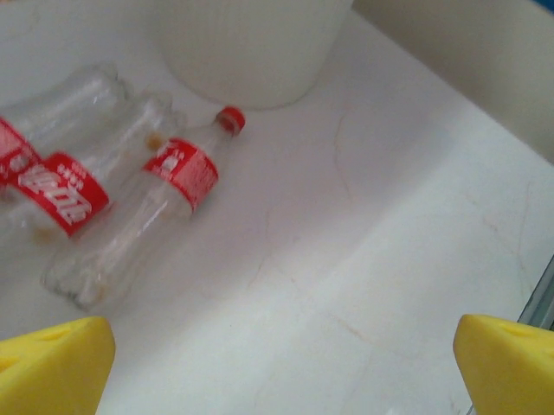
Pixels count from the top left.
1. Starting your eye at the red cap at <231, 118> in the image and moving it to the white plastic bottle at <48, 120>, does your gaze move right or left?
Left
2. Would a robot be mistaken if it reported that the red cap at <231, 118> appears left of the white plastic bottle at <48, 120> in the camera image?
Yes
